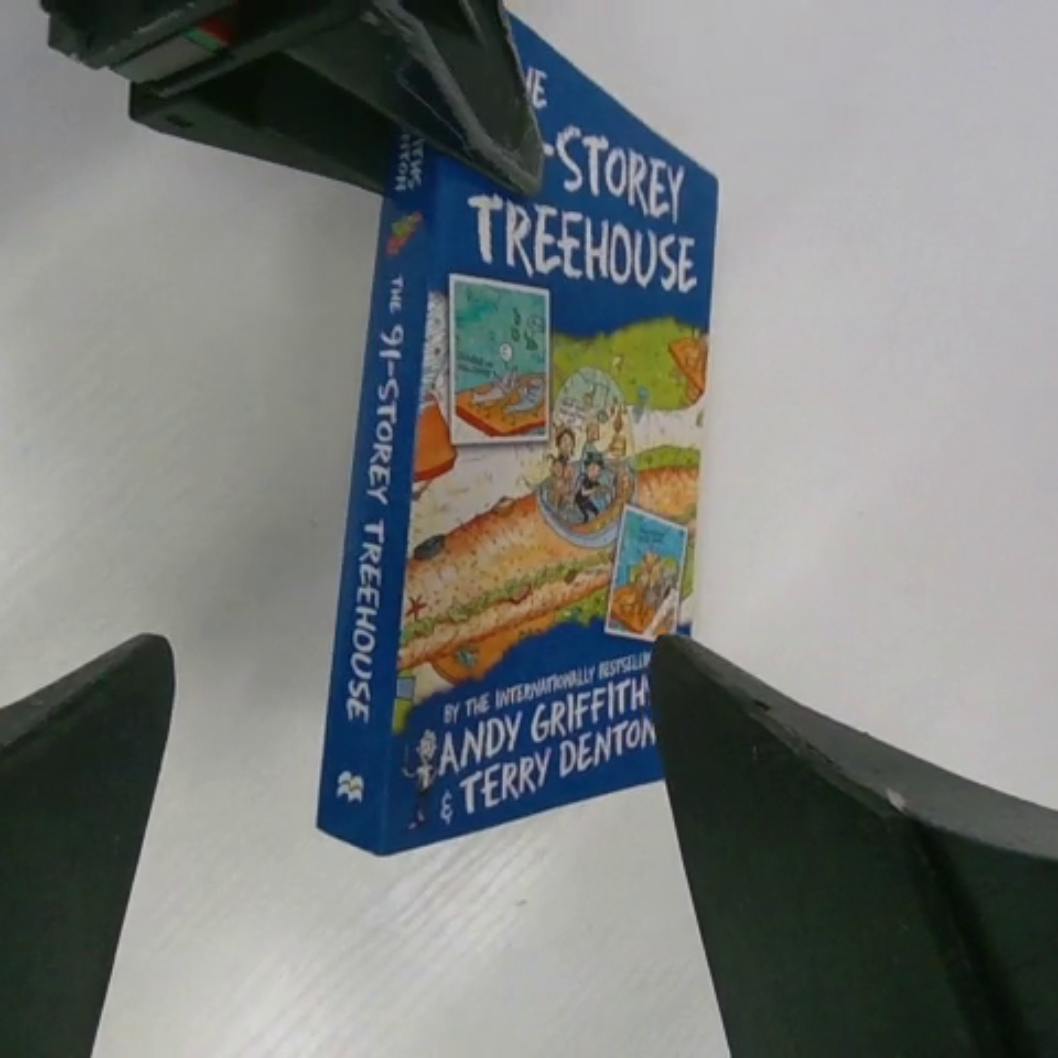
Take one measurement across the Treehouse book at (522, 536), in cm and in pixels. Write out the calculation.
True size ≈ 19.4 cm
Opposite edges: (493, 825), (571, 67)
Apparent size = √((571 - 493)² + (825 - 67)²) = 762 px
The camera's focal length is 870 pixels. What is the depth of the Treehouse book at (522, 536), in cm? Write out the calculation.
Depth = focal length × true size / apparent size = 870 × 19.4 / 762 = 22.1 cm
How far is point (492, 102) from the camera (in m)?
0.181
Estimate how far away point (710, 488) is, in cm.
30.6
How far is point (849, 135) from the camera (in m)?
0.325
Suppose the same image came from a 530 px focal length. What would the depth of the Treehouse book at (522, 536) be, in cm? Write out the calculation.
Depth = focal length × true size / apparent size = 530 × 19.4 / 762 = 13.5 cm
